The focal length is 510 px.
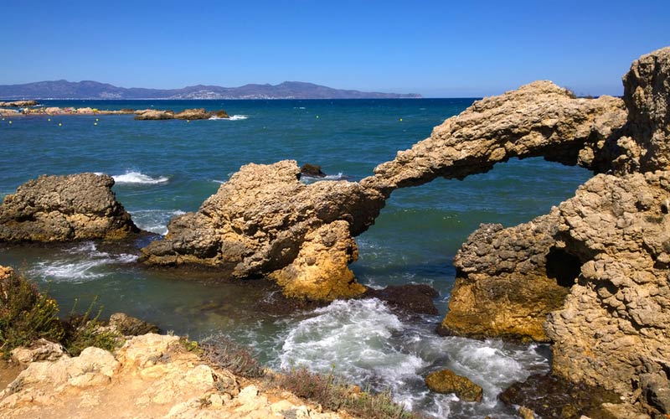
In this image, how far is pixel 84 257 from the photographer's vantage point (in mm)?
18188

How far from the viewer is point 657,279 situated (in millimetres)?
9062

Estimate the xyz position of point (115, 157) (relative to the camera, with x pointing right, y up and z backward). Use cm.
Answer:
(-1826, 428, -4266)

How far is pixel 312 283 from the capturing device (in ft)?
49.1

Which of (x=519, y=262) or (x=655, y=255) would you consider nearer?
(x=655, y=255)

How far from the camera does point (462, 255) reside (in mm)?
12984

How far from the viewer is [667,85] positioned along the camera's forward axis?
8.73m

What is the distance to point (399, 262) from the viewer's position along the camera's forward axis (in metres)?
18.3

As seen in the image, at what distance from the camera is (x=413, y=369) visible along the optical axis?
11.2 metres

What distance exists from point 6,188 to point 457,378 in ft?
91.7

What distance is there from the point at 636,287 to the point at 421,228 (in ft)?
43.8

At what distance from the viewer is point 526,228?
12477 millimetres

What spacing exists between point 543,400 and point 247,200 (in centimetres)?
991

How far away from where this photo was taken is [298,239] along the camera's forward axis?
15.2 metres

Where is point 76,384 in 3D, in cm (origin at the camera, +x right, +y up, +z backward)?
(-340, -230, -677)

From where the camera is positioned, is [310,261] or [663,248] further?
[310,261]

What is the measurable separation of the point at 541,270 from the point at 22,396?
10.5 metres

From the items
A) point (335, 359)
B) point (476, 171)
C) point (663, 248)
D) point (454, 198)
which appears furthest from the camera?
point (454, 198)

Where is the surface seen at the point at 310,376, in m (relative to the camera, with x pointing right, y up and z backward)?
(-0.37, -2.53, -7.77)

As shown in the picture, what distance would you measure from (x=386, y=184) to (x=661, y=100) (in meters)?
7.03

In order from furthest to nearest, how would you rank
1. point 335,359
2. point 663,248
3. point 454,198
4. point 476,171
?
1. point 454,198
2. point 476,171
3. point 335,359
4. point 663,248

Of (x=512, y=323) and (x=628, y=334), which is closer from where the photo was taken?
(x=628, y=334)

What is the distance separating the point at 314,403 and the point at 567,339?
563 cm
